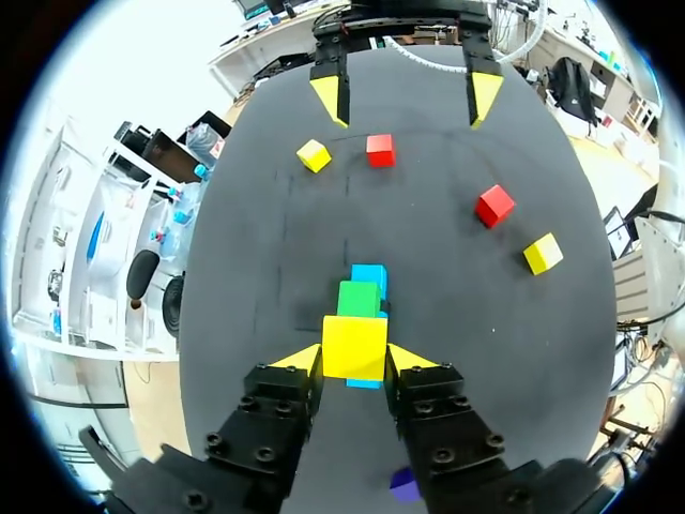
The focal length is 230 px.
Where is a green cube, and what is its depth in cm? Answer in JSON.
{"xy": [358, 297], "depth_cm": 17.5}
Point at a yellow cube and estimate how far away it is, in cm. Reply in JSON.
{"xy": [353, 345], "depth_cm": 10.1}
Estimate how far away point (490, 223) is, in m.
0.208
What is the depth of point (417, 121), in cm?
28.0
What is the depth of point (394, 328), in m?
0.218
